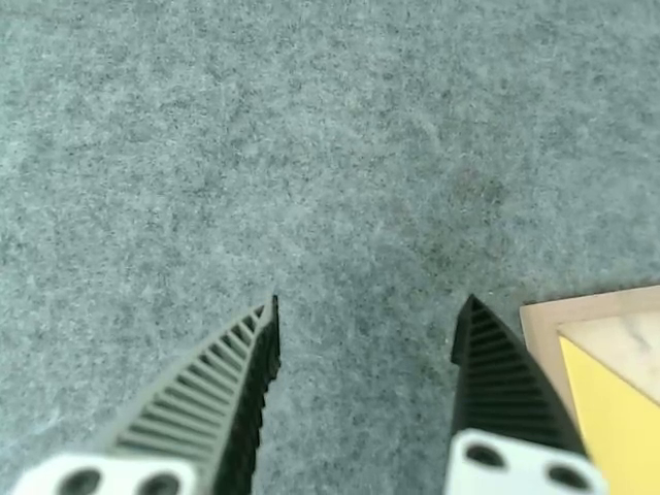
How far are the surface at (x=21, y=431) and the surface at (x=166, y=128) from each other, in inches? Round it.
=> 5
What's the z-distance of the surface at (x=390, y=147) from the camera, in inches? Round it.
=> 8
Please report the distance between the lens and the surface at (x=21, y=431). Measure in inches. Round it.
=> 7
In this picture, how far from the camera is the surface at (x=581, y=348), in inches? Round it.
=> 8
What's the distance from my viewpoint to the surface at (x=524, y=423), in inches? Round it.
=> 3
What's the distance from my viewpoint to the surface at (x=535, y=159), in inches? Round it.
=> 8
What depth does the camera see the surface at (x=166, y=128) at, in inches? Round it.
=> 8
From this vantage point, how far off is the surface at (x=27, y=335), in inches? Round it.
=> 7
